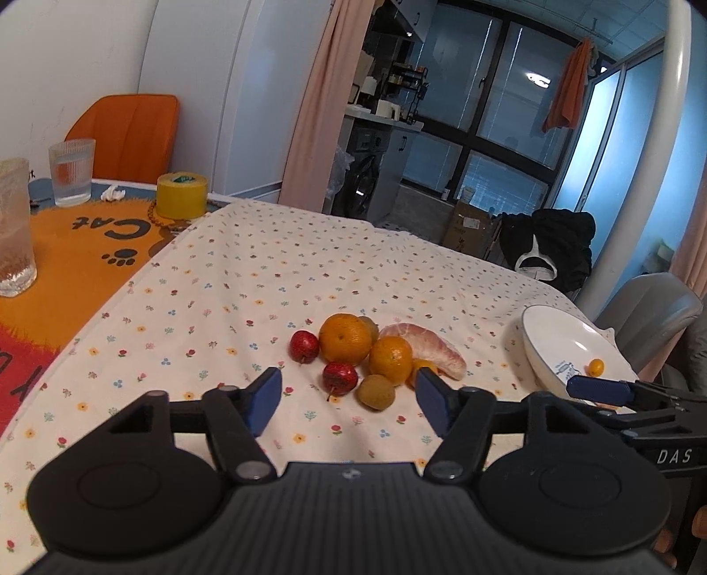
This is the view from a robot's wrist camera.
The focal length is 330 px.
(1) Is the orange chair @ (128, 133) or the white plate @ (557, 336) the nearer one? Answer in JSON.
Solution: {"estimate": "white plate"}
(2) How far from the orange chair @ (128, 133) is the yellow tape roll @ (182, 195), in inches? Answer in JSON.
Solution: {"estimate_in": 28.3}
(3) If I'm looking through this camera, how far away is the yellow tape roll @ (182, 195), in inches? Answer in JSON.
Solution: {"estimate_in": 15.6}
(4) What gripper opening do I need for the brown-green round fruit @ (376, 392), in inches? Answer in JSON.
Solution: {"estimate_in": 1.1}
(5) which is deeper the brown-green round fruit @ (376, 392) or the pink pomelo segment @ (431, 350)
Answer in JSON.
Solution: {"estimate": "pink pomelo segment"}
